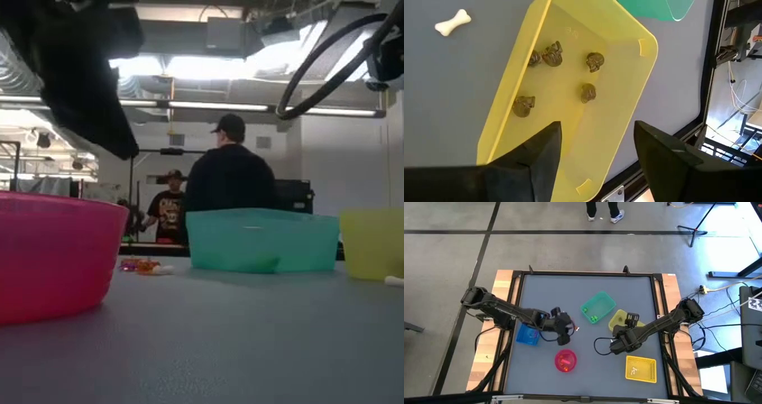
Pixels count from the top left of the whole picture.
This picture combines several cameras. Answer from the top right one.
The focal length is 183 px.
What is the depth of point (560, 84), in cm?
20.9
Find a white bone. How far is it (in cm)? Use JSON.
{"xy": [452, 23], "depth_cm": 13.8}
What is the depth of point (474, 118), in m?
0.168
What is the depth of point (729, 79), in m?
2.917
